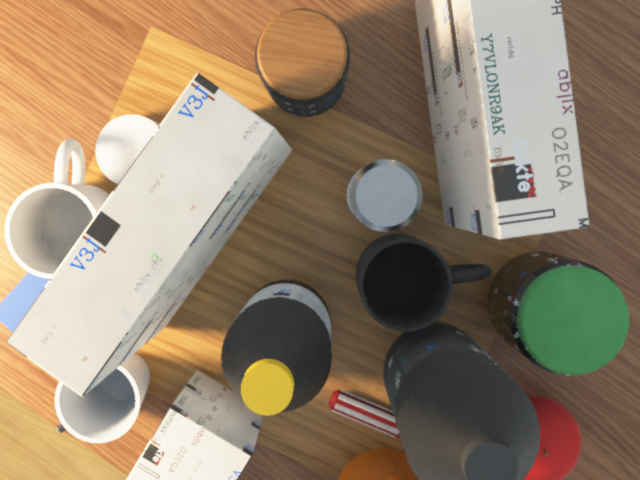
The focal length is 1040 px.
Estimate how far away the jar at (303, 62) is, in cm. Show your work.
Physical span ~ 6.7 cm
Endpoints: (255, 62), (349, 62)
Span in pixels = 349 - 255 = 94 px
Distance from the camera = focal length * physical span / span in pixels = 1040 * 6.7 / 94 = 74.1 cm
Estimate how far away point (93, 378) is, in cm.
59.1
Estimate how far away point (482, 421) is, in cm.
61.7
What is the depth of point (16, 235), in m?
0.814
